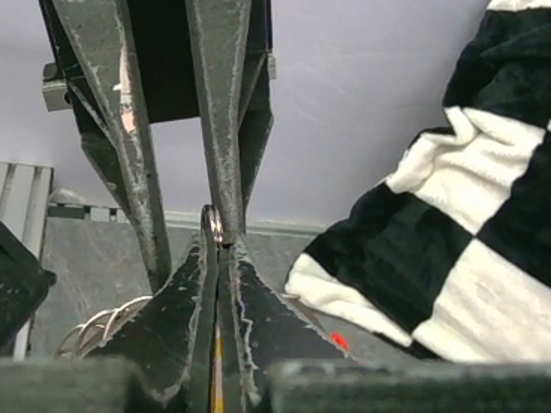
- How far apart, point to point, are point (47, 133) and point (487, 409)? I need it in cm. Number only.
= 73
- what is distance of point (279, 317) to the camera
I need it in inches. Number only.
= 4
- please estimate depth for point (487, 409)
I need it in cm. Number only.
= 3
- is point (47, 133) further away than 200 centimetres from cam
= Nope.
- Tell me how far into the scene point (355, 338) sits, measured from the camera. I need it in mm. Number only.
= 656
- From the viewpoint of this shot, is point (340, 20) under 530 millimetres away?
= Nope.
